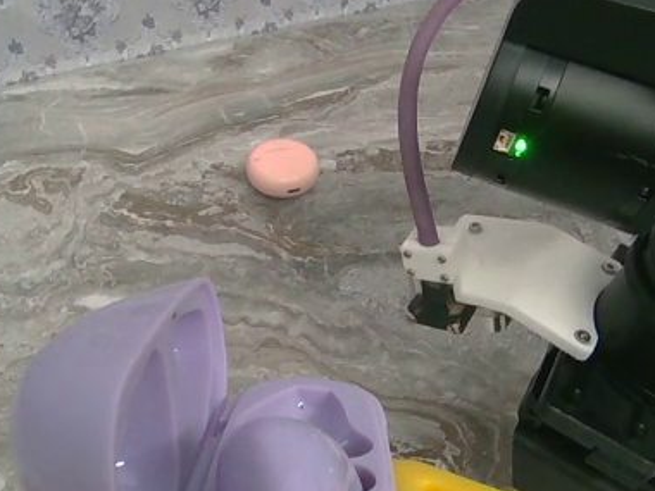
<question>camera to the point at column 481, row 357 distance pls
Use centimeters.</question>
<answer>Looks like 37 cm.</answer>
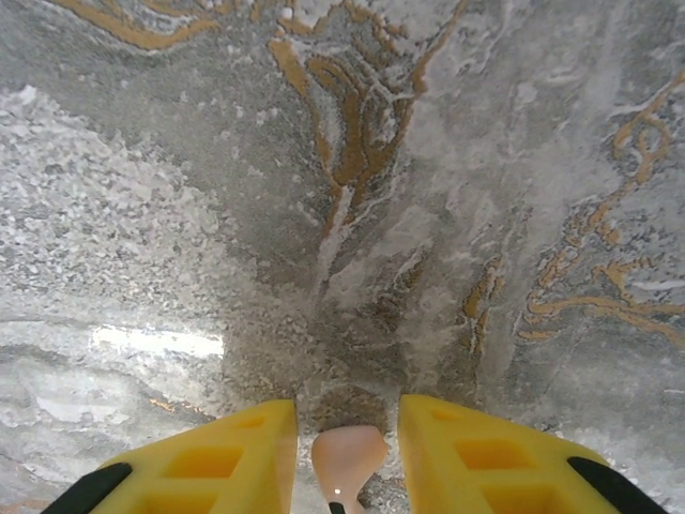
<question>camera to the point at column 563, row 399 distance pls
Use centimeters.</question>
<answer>Looks like 9 cm.</answer>
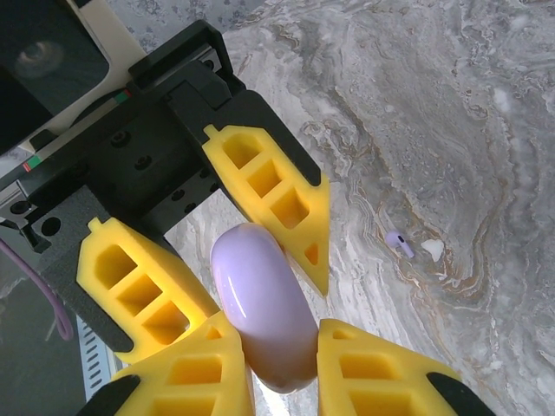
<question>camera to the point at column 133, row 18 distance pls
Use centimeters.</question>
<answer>Looks like 58 cm.</answer>
